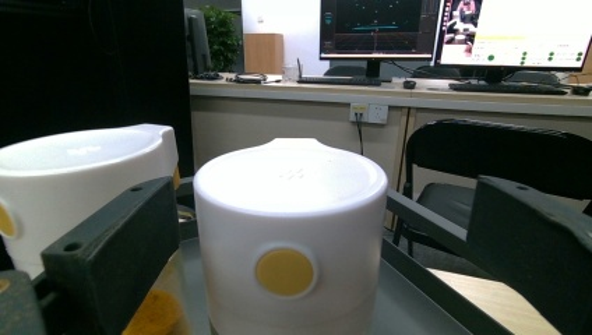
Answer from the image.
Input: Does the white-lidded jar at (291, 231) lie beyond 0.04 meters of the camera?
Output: Yes
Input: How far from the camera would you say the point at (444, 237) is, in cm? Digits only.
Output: 22.8
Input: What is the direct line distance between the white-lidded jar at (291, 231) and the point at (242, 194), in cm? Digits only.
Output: 2.0
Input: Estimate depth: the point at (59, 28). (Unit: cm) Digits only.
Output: 120.4
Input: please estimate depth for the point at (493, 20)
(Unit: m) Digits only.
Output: 1.389
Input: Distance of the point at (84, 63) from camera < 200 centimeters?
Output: Yes
